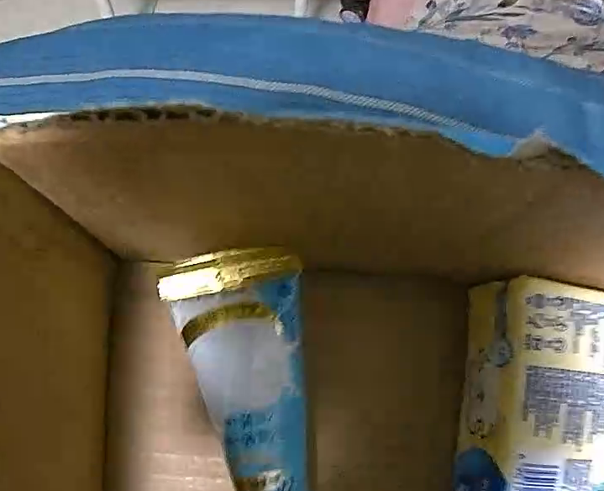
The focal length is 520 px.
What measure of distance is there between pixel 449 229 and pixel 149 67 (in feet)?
0.48

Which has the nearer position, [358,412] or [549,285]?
[549,285]

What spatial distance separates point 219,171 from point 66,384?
0.08 meters

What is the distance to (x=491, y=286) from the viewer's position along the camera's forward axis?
6.44 inches

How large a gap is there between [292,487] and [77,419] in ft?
0.23

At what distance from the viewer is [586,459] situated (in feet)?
0.45

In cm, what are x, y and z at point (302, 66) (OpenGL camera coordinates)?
(0.1, 7.6, -20.9)

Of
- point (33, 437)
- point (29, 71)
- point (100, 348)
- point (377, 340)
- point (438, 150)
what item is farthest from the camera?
point (29, 71)

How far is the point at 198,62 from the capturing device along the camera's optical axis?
8.13 inches

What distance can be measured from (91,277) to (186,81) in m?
0.10

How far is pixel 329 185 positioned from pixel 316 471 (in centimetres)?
11.1

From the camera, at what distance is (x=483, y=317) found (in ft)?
0.55

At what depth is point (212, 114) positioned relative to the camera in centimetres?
8.1

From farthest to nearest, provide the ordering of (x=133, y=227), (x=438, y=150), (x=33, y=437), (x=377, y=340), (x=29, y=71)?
(x=29, y=71) > (x=377, y=340) > (x=133, y=227) > (x=33, y=437) > (x=438, y=150)

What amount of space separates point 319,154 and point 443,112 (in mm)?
135

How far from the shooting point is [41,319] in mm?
117

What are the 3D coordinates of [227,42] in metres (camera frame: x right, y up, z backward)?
(-0.030, 0.090, -0.210)

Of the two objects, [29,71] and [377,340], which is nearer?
[377,340]

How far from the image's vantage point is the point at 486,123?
209 mm

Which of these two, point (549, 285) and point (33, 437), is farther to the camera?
point (549, 285)

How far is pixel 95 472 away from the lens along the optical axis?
150mm

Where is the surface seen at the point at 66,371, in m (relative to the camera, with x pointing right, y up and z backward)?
(-0.067, -0.033, -0.132)

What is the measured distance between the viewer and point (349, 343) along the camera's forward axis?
17.9cm
